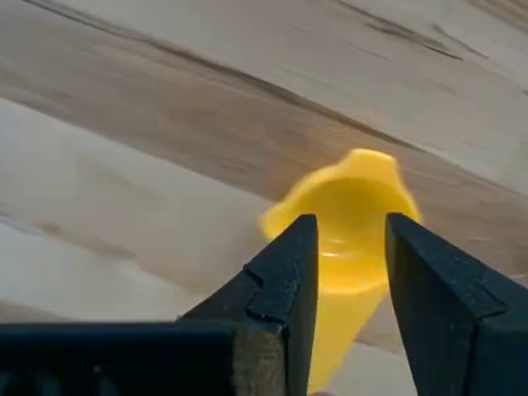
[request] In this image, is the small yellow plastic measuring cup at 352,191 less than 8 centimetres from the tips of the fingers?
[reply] yep
